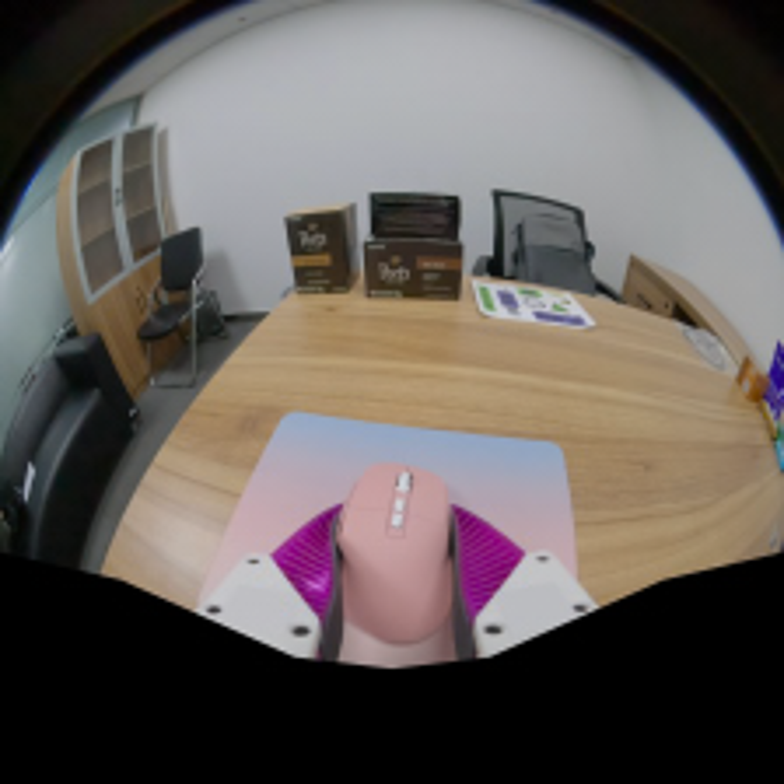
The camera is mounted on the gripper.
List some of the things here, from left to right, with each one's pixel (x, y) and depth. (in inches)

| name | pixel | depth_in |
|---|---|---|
| black chair | [180, 253] | 56.2 |
| blue pink mouse pad | [309, 463] | 9.6 |
| dark brown box | [320, 239] | 17.1 |
| dark brown box | [393, 267] | 17.2 |
| dark brown box | [393, 215] | 15.5 |
| white printed sheet | [523, 302] | 18.4 |
| black chair | [537, 239] | 37.1 |

